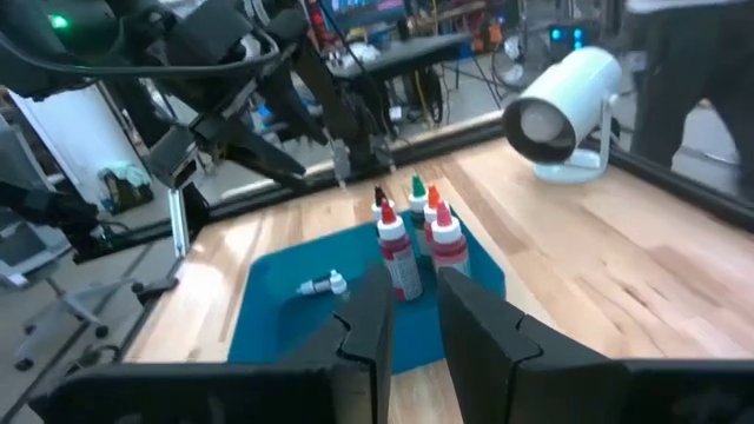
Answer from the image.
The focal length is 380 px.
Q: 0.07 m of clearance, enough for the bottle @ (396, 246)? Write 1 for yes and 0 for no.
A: 1
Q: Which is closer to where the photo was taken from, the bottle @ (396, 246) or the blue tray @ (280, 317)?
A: The bottle, I think.
